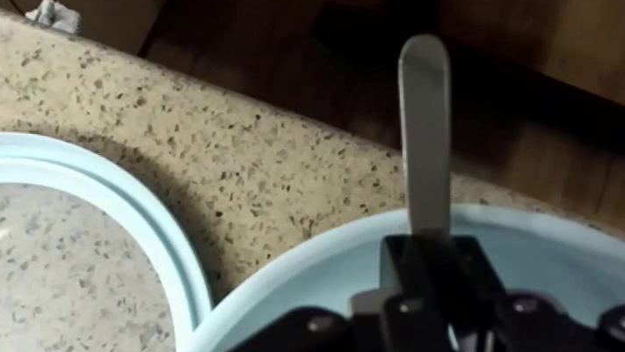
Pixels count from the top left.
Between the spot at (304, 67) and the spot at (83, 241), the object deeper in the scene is the spot at (304, 67).
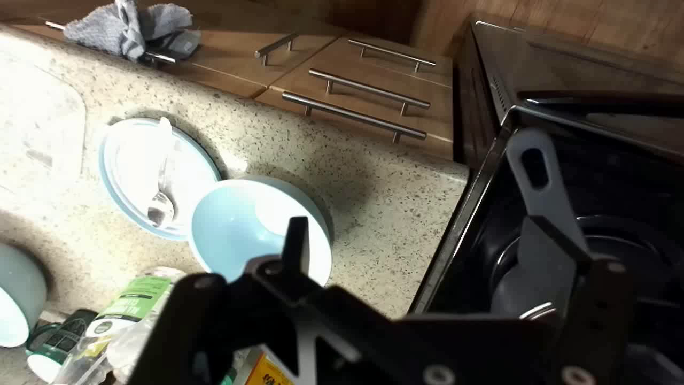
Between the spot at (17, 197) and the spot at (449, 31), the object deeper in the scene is the spot at (449, 31).
